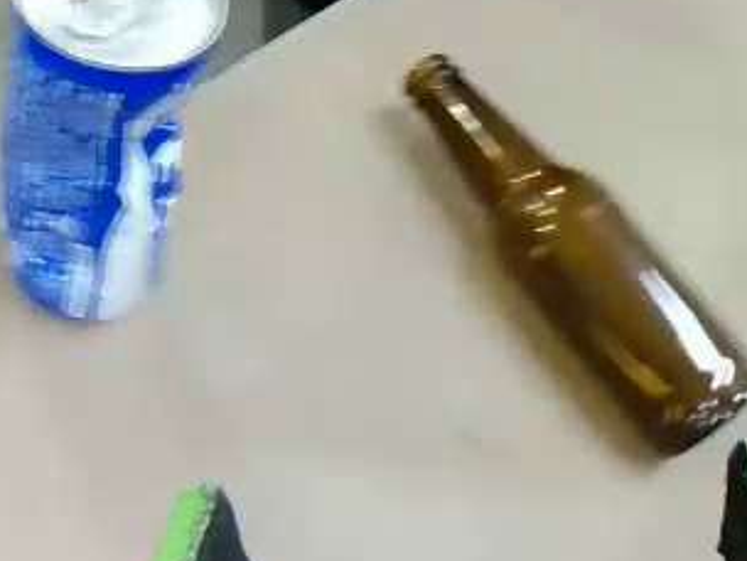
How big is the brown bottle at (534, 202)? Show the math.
True size ~ 18.8 cm
Endpoints: (421, 64), (718, 424)
Size in the image = sqrt((718 - 421)**2 + (424 - 64)**2) = 467 px
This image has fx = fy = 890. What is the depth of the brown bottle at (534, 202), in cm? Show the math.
Depth = focal length * true size / size in the image = 890 * 18.8 / 467 = 35.8 cm
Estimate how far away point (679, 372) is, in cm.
32.5
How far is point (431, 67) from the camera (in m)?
0.368
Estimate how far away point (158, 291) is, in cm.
29.8
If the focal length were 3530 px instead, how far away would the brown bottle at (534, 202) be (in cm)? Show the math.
Depth = focal length * true size / size in the image = 3530 * 18.8 / 467 = 142.1 cm
